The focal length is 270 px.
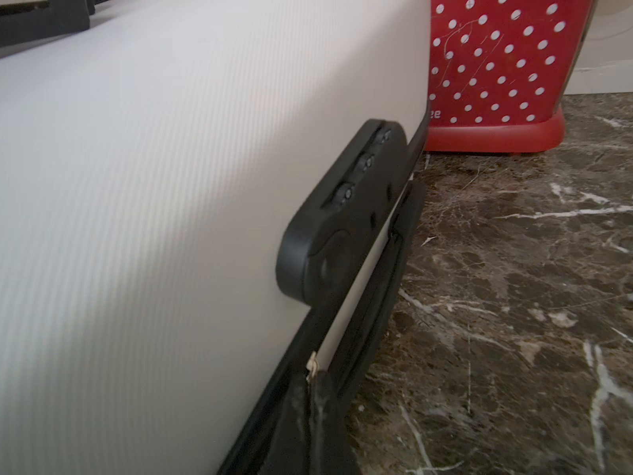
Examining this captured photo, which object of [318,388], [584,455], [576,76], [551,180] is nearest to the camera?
[318,388]

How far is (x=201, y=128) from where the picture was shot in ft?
0.21

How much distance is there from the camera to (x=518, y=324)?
0.20 metres

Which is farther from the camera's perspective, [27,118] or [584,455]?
[584,455]

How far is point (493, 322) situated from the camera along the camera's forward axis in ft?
0.69

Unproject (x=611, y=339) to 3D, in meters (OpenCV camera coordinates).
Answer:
(0.201, 0.065, 0.187)

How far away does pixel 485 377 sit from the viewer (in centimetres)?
19.0

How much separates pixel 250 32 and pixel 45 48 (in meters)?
0.09

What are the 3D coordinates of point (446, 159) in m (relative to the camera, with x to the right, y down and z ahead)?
(0.159, -0.090, 0.331)

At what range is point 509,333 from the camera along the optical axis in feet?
0.67

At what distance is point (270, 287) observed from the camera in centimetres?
7.9

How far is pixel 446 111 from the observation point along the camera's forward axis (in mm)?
294

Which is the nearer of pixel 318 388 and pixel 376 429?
pixel 318 388

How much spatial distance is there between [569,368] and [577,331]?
0.03 m

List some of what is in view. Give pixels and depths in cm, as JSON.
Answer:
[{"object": "flat-lying suitcase", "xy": [138, 205], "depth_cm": 5.4}]

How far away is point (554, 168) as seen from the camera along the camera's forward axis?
286mm

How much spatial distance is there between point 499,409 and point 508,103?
0.843 feet

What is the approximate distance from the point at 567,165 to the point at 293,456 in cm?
37.0
